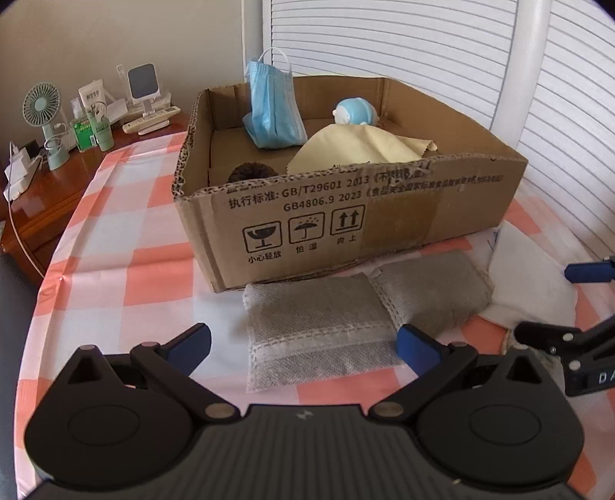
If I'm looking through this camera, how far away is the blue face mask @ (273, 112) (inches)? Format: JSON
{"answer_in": 9.8}

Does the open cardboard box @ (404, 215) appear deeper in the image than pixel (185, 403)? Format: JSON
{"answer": true}

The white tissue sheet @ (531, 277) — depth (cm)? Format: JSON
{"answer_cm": 17.2}

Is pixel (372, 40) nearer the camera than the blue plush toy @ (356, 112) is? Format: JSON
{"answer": false}

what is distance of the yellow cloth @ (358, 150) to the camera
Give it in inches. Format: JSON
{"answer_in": 9.4}

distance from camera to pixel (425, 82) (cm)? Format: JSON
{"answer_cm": 42.9}

